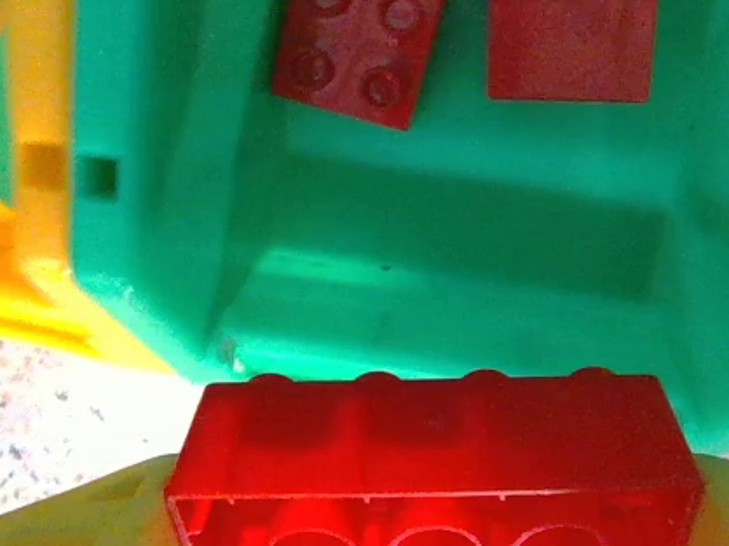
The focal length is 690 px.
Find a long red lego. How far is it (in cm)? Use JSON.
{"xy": [408, 489], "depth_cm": 8.0}
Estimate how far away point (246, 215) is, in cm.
15.0
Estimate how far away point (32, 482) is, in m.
0.210
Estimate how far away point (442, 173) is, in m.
0.171
